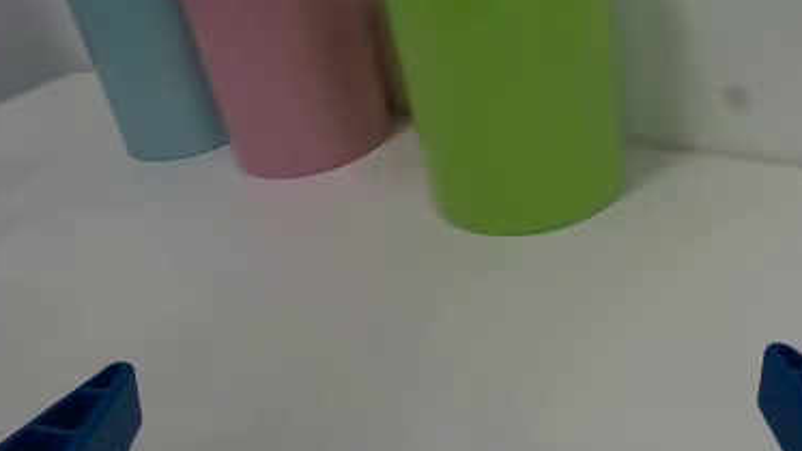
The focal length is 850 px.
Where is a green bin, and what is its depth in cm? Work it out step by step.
Position in the image: (502, 48)
Edge pixels: (403, 76), (615, 39)
Apparent size = sqrt((615 - 403)^2 + (76 - 39)^2) = 215 px
Real size: about 14.2 cm
Distance = focal length * real size / apparent size = 850 * 14.2 / 215 = 56.1 cm
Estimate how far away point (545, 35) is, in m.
0.513
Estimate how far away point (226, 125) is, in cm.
74.6
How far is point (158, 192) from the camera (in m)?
0.760
